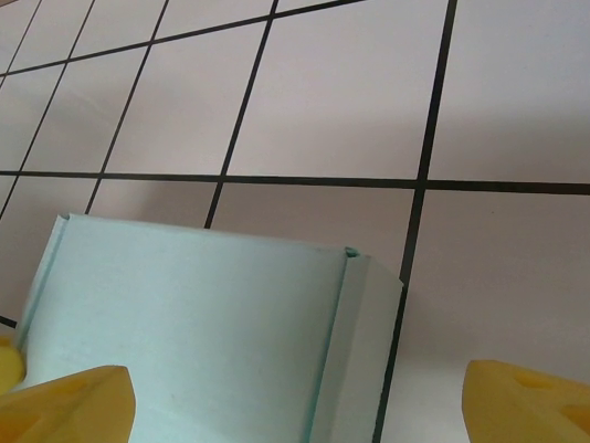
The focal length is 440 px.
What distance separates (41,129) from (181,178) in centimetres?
17.0

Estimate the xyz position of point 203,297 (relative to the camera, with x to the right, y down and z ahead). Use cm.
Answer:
(-3.0, 2.5, 14.5)

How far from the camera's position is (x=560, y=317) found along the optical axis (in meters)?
0.132

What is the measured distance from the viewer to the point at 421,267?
0.516ft

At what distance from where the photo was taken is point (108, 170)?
269mm

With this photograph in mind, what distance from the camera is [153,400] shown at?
14.1 centimetres

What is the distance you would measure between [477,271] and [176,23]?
25.0 cm

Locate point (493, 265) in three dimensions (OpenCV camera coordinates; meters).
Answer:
(0.066, 0.015, 0.146)

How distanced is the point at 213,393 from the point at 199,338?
0.71 inches

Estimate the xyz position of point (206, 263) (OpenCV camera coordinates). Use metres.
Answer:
(-0.031, 0.014, 0.149)

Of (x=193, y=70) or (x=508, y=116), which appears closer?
(x=508, y=116)

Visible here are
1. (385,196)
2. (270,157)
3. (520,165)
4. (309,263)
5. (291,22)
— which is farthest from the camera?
(291,22)

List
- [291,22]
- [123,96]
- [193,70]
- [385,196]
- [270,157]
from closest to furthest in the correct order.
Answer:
[385,196] < [270,157] < [291,22] < [193,70] < [123,96]

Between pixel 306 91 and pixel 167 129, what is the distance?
91 mm

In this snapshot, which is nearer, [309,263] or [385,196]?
[309,263]

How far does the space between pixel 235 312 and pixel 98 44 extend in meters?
0.288

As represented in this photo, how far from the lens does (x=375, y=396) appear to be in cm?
14.4

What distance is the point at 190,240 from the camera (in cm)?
15.6

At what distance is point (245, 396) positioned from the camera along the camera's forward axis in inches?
4.93

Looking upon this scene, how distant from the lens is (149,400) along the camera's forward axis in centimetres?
14.2

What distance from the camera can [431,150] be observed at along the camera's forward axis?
0.563 feet

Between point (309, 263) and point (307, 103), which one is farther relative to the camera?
point (307, 103)

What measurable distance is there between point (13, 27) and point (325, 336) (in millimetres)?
485
